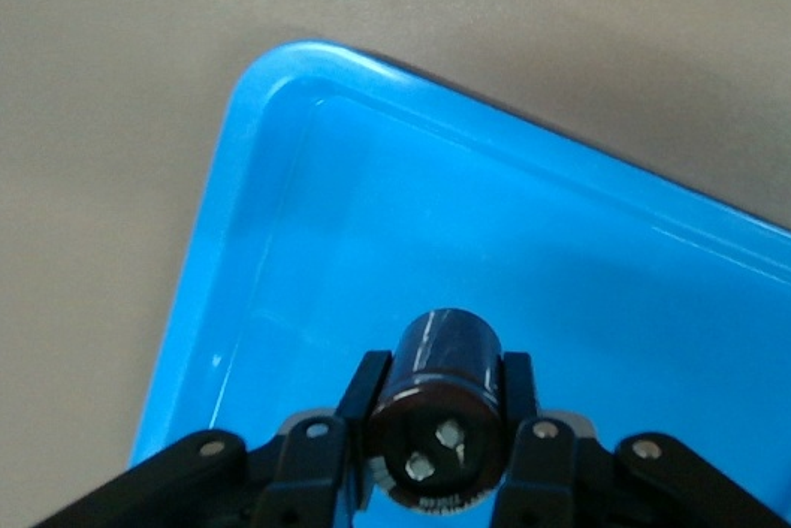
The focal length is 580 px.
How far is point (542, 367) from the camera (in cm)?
27.7
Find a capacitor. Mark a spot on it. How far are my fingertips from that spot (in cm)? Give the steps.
Where the fingertips would meet: at (445, 406), depth ≈ 16.4 cm
Capacitor: at (446, 391), depth ≈ 13.0 cm
Forward = object depth − fingertip depth = 13.0 − 16.4 = -3.4 cm
Right of the fingertips ≈ 0.2 cm
Down from the fingertips ≈ -1.6 cm
Total distance = √(forward² + right² + down²) = √((-3.4)² + 0.2² + (-1.6)²) = 3.8 cm
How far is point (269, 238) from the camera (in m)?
0.27
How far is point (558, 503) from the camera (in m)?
0.09
